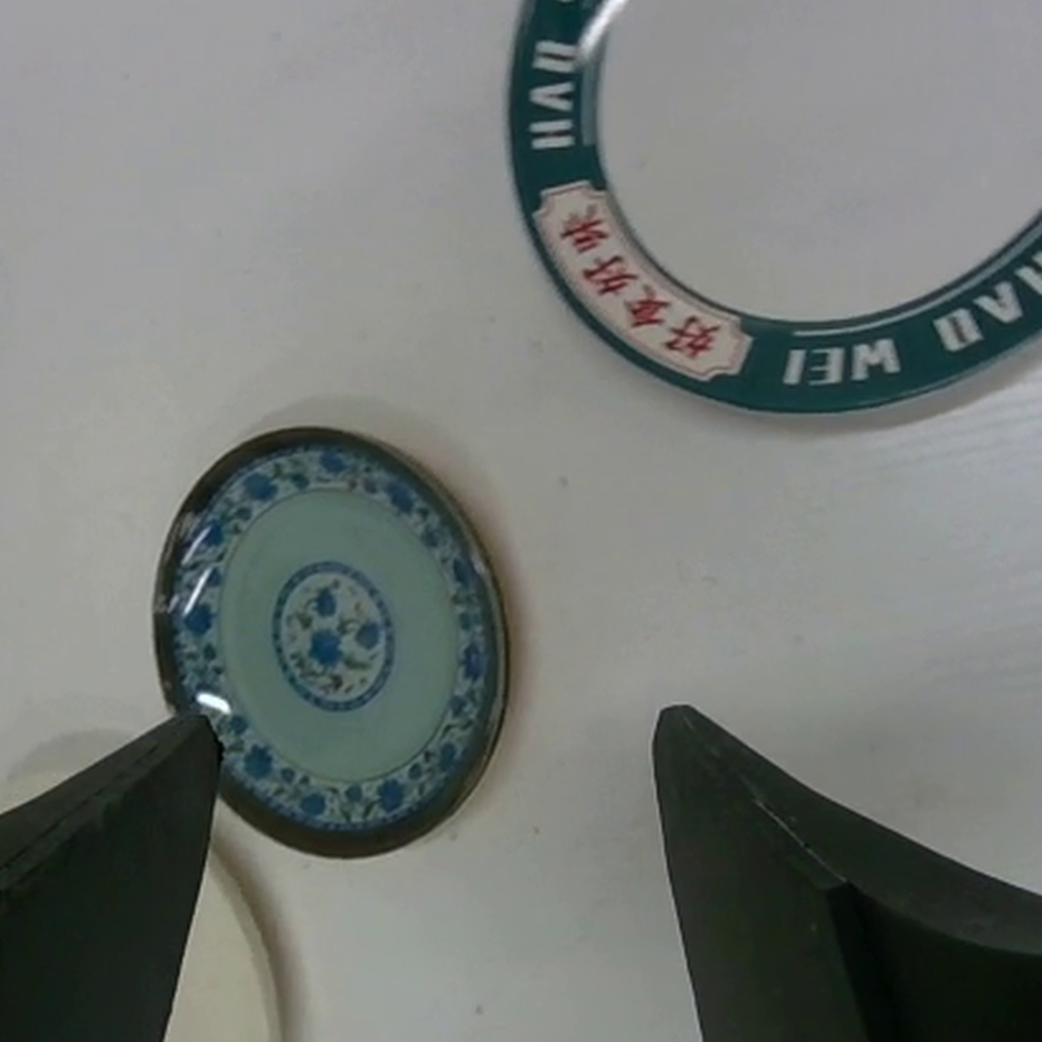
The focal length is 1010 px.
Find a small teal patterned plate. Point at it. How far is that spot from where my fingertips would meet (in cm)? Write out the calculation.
Where the fingertips would meet: at (433, 730), depth ≈ 14.9 cm
Small teal patterned plate: at (325, 594), depth ≈ 35.6 cm
Ahead = object depth − fingertip depth = 35.6 − 14.9 = 20.7 cm
Right of the fingertips ≈ -4.5 cm
Down from the fingertips ≈ -2.1 cm
Total distance = √(ahead² + right² + down²) = √(20.7² + (-4.5)² + (-2.1)²) = 21.3 cm
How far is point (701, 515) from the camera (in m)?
0.298
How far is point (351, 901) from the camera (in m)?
0.375
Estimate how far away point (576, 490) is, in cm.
31.6
